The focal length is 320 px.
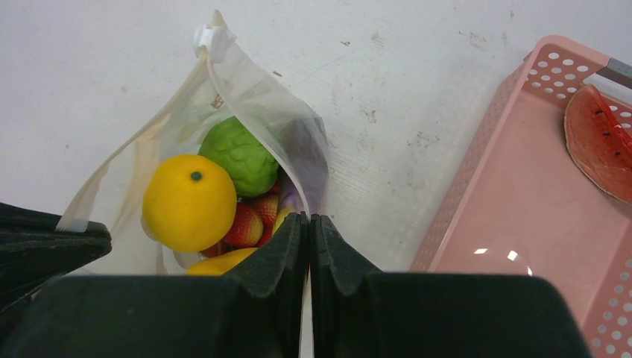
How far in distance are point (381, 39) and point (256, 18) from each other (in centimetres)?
15.9

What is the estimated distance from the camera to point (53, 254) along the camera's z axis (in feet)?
0.49

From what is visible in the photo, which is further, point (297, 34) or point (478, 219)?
point (297, 34)

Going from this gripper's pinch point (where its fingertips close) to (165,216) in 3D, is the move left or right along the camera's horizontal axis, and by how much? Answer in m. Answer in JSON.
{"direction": "left", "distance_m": 0.092}

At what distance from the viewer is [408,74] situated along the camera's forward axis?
388 mm

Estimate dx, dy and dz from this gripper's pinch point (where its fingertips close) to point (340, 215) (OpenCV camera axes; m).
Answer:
(0.034, 0.025, 0.223)

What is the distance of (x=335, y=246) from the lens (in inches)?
3.93

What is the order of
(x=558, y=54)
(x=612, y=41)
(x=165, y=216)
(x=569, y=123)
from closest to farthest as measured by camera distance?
(x=165, y=216)
(x=558, y=54)
(x=569, y=123)
(x=612, y=41)

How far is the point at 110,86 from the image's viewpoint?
40.2 centimetres

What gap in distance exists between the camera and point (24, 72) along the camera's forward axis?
1.340ft

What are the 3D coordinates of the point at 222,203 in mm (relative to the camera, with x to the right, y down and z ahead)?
(-62, 17, 220)

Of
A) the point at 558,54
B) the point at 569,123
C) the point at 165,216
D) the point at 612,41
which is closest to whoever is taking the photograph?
the point at 165,216

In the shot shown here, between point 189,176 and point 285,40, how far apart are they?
0.849ft

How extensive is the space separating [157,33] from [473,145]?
407 mm

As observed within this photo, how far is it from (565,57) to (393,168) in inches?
7.72

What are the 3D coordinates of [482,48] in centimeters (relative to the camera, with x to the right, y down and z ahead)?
(20.5, -15.7, 38.8)

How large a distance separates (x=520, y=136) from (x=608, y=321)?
0.20 m

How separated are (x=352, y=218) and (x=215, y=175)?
0.635 feet

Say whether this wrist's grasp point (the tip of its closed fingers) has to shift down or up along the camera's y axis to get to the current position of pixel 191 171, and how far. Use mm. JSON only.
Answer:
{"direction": "up", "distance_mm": 23}

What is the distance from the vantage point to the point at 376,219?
0.37 meters

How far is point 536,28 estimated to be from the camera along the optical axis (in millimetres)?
388

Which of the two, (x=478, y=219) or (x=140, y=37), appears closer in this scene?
(x=478, y=219)

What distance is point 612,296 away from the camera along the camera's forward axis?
0.33 metres

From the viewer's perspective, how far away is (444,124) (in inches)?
14.95

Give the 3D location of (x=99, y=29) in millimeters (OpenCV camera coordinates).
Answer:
(-276, -192, 411)

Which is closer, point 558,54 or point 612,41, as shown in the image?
point 558,54

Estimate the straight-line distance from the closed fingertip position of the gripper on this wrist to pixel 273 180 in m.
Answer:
0.12
